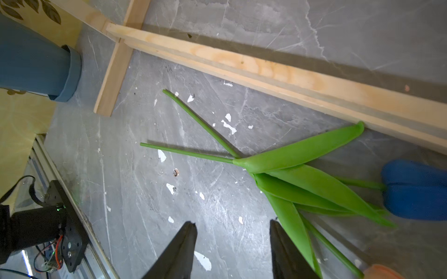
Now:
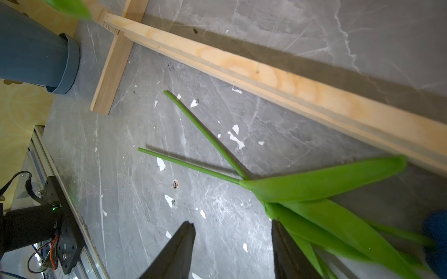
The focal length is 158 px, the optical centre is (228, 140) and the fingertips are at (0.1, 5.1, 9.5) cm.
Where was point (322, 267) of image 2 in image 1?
[307, 226]
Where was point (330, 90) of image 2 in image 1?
[298, 71]
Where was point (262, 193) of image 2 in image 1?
[251, 167]
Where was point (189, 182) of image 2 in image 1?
[188, 169]
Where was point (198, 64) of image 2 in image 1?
[193, 62]
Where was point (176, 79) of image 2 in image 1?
[173, 79]
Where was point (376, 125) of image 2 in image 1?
[332, 94]
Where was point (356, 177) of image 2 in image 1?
[326, 143]
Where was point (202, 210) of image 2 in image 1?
[201, 192]
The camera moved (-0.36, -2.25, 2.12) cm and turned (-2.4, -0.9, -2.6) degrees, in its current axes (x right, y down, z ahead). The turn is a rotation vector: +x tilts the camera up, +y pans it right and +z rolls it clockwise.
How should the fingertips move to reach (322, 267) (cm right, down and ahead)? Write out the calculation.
In image 1: (307, 226)
Lens distortion: small
Without the rotation = (307, 226) rotated by (2.4, 0.9, 2.6) degrees = (305, 222)
Disparity in y = 222 - 267 = -45 px
Pixels from centre = 222 - 140 = 82 px
Depth = (focal length * move down - pixels from centre * move ahead) / disparity = (158 * (-2.25) - 82 * 2.12) / (-45) = (-355.5 - 173.84) / (-45) = -529.34 / (-45) = 11.8 cm
Right of the camera ~ 7.1 cm
Down from the camera ~ 8.9 cm
Offset = (right, down, depth) - fingertips = (7.1, 8.9, 11.8) - (0.1, 5.1, 9.5) = (7.0, 3.8, 2.3) cm
Between the fingers? no
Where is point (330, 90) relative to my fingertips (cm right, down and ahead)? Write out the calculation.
In image 1: (298, 71)
Lens distortion: small
Without the rotation = (298, 71) rotated by (2.4, 0.9, 2.6) degrees = (306, 66)
Disparity in x = 306 - 330 = -24 px
Pixels from centre = 306 - 228 = 78 px
Depth = (focal length * move right - pixels from centre * move ahead) / disparity = (158 * (-0.36) - 78 * 2.12) / (-24) = (-56.88 - 165.36) / (-24) = -222.24 / (-24) = 9.3 cm
Right of the camera ~ 6.0 cm
Down from the camera ~ -2.7 cm
Offset = (right, down, depth) - fingertips = (6.0, -2.7, 9.3) - (0.1, 5.1, 9.5) = (5.9, -7.8, -0.2) cm
Between the fingers? no
